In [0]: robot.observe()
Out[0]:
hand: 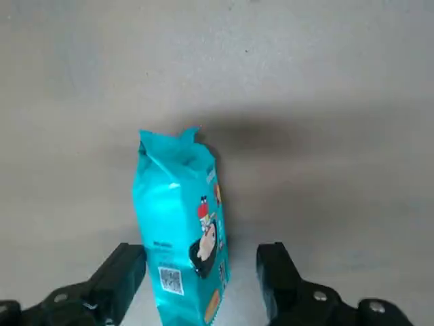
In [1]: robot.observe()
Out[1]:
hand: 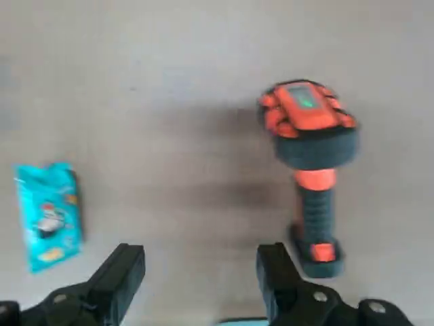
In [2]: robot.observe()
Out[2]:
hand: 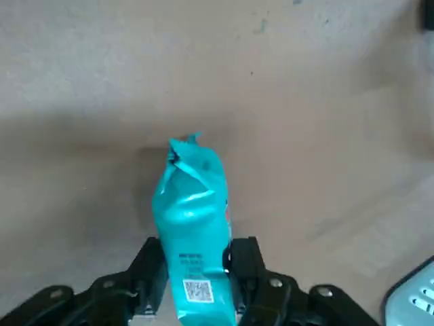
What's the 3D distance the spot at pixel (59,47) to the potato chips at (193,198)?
110 millimeters
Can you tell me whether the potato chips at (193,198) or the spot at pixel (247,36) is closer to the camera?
The potato chips at (193,198)
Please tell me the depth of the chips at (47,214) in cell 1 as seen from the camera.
282 millimeters
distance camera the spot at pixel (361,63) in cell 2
226 millimeters
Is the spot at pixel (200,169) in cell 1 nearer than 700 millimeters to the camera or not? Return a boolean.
True
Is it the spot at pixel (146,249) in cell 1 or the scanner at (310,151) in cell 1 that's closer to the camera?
The scanner at (310,151) in cell 1
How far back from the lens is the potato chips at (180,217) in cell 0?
133 millimeters
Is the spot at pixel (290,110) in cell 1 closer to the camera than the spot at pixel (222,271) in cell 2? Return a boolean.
False
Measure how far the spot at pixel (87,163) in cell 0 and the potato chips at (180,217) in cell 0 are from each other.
92 millimeters
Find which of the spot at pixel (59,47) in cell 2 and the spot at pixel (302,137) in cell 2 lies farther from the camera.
The spot at pixel (302,137) in cell 2
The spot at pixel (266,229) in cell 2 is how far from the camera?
220 millimeters
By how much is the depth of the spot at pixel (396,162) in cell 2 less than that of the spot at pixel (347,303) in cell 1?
93 millimeters
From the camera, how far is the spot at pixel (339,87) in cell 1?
279 millimeters
